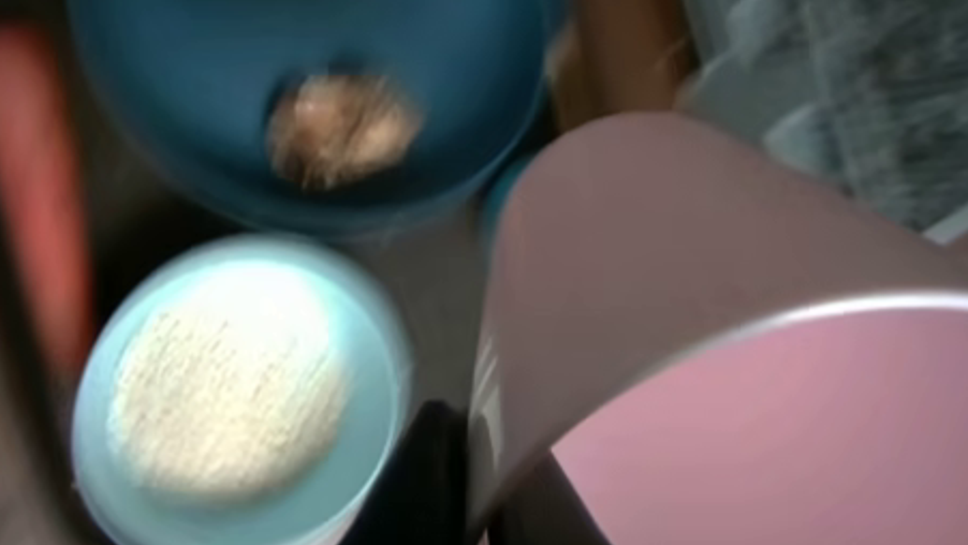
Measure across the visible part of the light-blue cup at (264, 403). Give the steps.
Actual span ~ 12.0 cm
Edges: (78, 403), (406, 403)
Apparent span = 406 - 78 = 328 px
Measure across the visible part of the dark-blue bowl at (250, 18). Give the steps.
Actual span ~ 20.2 cm
Edges: (71, 18), (561, 18)
Apparent span = 561 - 71 = 490 px
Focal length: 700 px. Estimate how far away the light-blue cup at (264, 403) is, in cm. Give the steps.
Depth = focal length * actual span / apparent span = 700 * 12.0 / 328 = 25.6 cm
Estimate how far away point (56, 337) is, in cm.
26.4
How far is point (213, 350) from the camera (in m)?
0.288
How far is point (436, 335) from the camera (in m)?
0.348
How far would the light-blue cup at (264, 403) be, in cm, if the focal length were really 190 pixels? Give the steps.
Depth = focal length * actual span / apparent span = 190 * 12.0 / 328 = 7.0 cm
